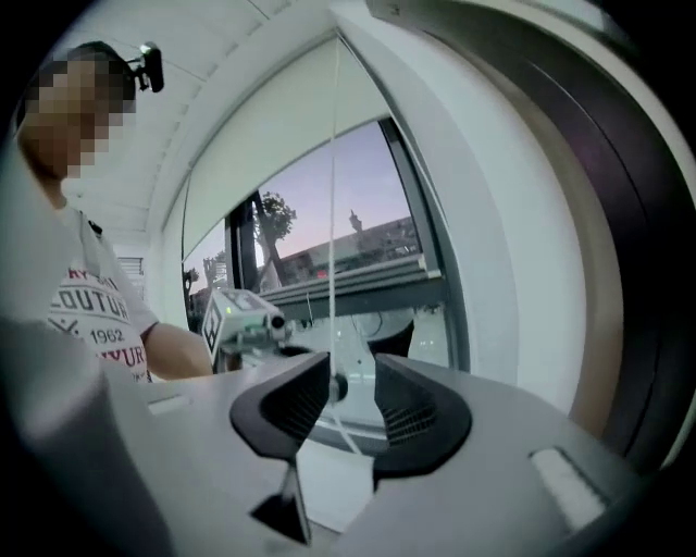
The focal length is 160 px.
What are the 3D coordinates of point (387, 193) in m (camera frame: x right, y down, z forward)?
(0.104, -0.251, 0.468)

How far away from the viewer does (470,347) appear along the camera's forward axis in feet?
1.092

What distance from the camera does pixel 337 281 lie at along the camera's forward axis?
1.683 feet

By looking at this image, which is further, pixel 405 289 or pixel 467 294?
pixel 405 289

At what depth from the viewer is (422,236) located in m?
0.397

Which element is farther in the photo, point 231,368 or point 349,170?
point 349,170

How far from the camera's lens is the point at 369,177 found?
1.602 feet

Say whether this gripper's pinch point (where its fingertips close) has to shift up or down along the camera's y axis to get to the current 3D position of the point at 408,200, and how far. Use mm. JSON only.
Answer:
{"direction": "up", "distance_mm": 254}

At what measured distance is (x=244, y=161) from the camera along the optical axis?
0.680m

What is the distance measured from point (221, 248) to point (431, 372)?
3.653 ft

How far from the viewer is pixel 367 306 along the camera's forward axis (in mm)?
479

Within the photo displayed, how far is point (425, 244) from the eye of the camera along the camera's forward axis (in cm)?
39.5

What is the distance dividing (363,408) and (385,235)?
74.9cm

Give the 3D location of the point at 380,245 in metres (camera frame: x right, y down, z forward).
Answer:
(0.079, -0.089, 0.483)

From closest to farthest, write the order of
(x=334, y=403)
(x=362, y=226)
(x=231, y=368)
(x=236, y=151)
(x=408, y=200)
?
(x=334, y=403), (x=231, y=368), (x=408, y=200), (x=362, y=226), (x=236, y=151)

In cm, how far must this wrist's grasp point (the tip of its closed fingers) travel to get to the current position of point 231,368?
14.6

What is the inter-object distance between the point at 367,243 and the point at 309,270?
0.236 metres

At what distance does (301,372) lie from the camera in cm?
7.7

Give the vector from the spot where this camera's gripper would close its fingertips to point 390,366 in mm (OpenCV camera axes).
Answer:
(28, -2, -21)

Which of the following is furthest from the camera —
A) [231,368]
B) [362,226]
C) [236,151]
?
[236,151]

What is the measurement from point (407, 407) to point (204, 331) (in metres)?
0.239

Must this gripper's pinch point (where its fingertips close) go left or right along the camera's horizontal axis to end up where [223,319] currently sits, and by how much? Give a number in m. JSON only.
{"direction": "left", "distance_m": 0.126}

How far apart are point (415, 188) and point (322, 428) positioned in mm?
1062

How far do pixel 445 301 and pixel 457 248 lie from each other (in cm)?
14.2

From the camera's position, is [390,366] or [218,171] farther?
[218,171]

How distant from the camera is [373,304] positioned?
1.547 feet

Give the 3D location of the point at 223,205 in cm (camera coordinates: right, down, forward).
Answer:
(-73.7, -39.8, 75.2)
